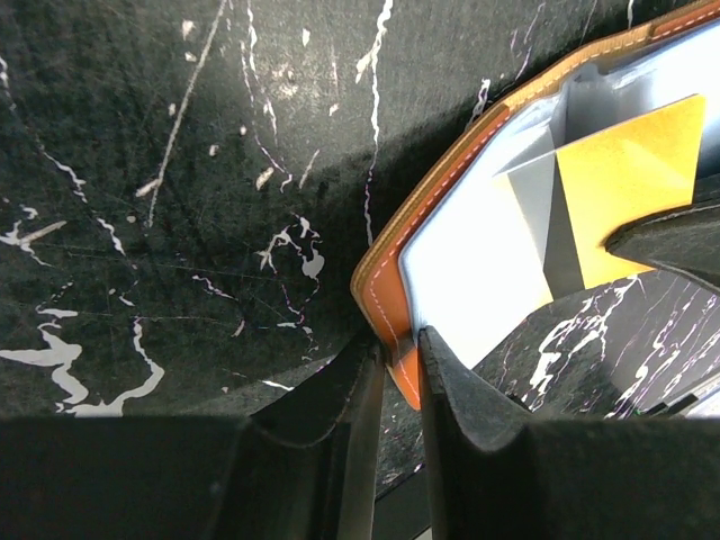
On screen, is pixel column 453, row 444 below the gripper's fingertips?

yes

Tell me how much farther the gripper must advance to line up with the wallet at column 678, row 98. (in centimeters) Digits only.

3.7

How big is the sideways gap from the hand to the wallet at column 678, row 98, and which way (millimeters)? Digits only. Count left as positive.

-75

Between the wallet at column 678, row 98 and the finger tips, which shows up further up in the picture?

the wallet at column 678, row 98

